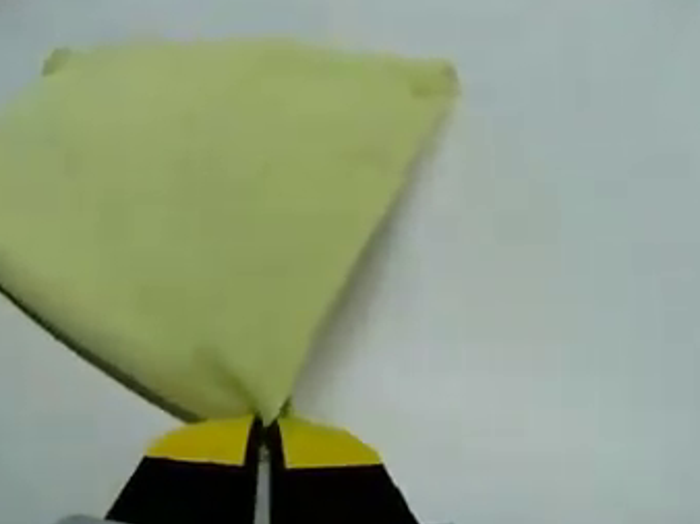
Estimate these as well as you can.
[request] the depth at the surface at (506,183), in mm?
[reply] 185 millimetres.
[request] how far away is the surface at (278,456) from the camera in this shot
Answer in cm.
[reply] 9.5 centimetres.
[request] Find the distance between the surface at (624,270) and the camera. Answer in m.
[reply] 0.153 metres.
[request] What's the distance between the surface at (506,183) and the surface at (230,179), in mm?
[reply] 123 millimetres.
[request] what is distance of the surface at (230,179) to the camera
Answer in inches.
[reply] 7.4 inches.
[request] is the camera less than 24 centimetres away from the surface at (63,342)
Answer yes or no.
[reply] Yes.
